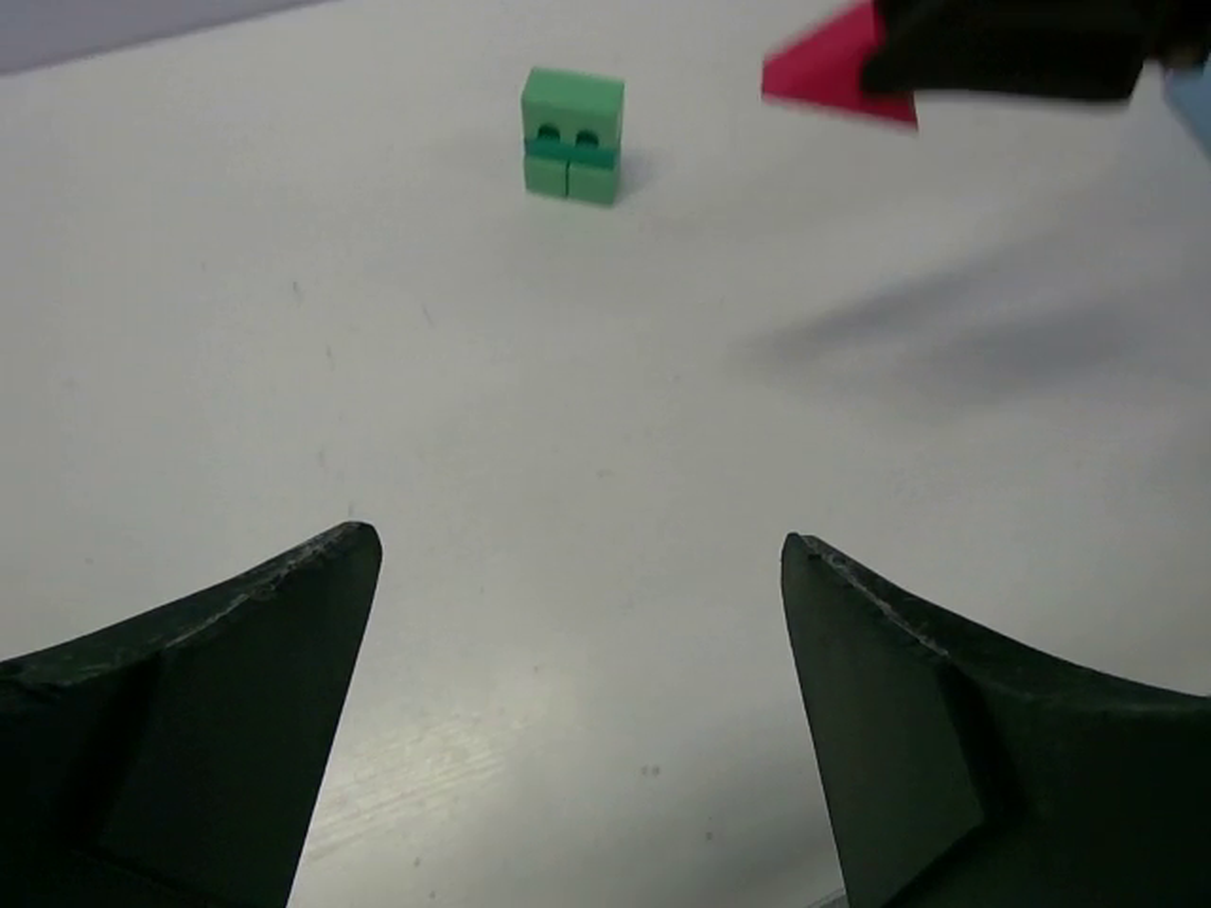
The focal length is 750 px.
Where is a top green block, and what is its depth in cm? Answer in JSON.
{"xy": [570, 104], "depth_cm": 44.4}
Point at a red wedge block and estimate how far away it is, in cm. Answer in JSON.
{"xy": [818, 70], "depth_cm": 25.2}
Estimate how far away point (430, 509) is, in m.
0.414
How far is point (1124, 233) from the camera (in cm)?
51.3
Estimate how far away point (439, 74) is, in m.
0.549
